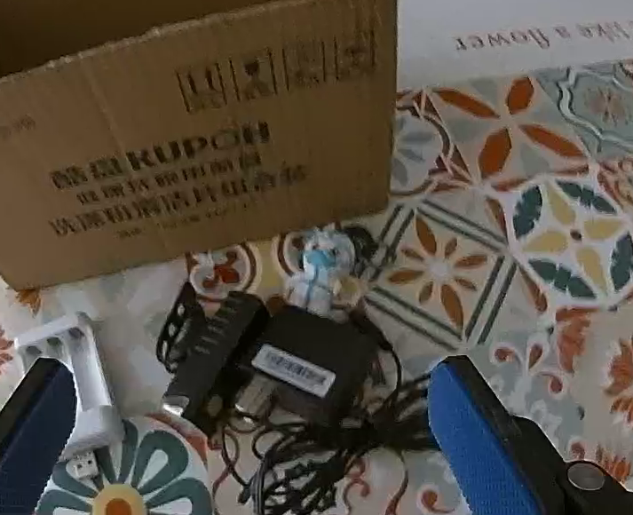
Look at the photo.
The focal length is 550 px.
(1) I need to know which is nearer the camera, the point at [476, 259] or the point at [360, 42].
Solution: The point at [360, 42].
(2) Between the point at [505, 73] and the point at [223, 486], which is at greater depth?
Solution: The point at [505, 73].
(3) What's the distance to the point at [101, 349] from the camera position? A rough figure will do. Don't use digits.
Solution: Twenty-eight centimetres.
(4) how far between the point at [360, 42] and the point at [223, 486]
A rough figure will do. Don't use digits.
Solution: Twenty centimetres.
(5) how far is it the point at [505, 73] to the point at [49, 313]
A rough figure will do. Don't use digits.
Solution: Thirty-six centimetres.
